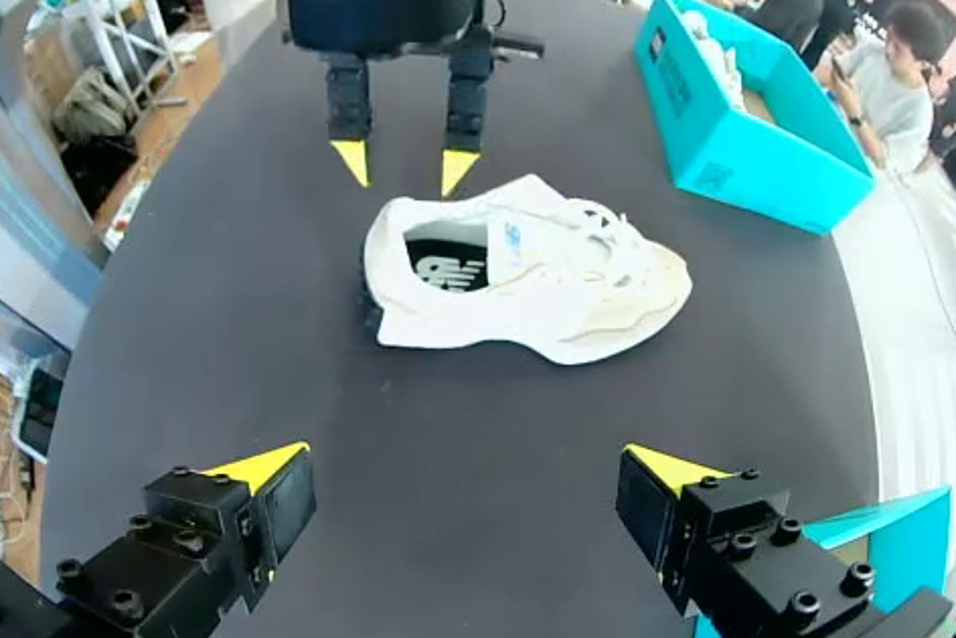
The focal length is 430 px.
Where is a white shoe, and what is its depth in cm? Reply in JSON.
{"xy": [541, 270], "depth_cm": 28.0}
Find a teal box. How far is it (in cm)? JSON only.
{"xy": [797, 169], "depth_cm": 39.6}
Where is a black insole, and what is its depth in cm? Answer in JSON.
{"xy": [454, 266], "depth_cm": 34.4}
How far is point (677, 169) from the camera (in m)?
0.475
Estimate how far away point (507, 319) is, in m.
0.307
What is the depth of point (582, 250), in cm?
31.4
